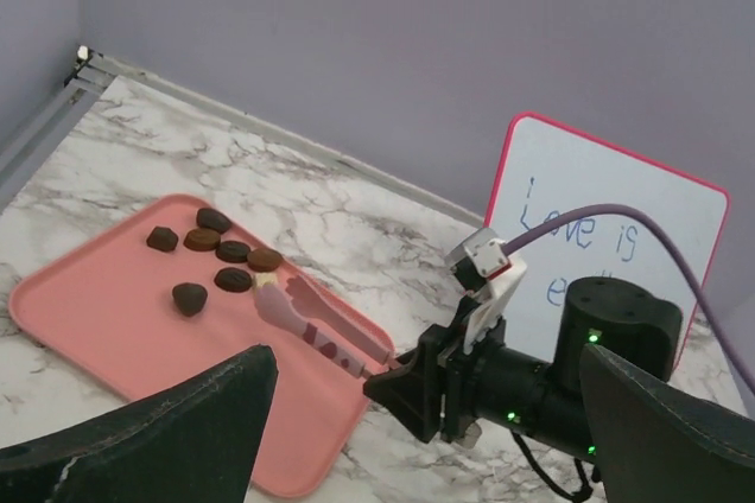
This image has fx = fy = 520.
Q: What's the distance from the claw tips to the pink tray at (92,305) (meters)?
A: Distance is 0.441 m.
